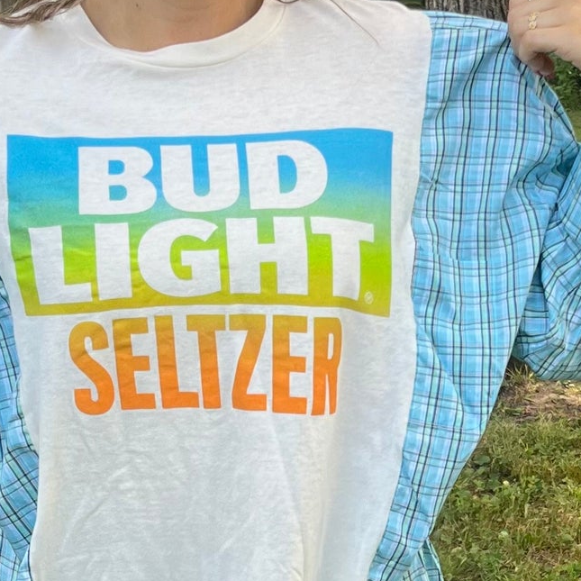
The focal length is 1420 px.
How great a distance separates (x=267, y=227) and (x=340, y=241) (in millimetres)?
100

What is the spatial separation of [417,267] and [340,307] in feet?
0.50

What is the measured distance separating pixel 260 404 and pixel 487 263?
42 cm

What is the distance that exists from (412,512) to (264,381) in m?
0.29

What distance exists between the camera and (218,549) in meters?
1.83

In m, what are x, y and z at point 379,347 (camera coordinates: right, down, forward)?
(0.12, 0.07, 1.90)

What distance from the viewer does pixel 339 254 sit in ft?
6.02

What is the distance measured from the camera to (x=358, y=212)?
1.87m

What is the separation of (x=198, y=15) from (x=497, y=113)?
451 millimetres

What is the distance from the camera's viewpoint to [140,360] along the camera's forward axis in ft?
5.86

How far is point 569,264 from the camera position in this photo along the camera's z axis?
6.63ft

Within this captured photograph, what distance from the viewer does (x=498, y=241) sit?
2.02 metres

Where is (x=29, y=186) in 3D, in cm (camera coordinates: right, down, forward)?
(-34, -14, 184)

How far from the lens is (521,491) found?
5.39 m

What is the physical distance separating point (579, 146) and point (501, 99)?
0.15 metres

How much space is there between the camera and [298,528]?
1.81 metres

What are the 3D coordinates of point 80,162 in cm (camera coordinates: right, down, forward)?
(-27, -17, 184)

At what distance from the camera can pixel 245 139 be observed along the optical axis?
6.09 feet
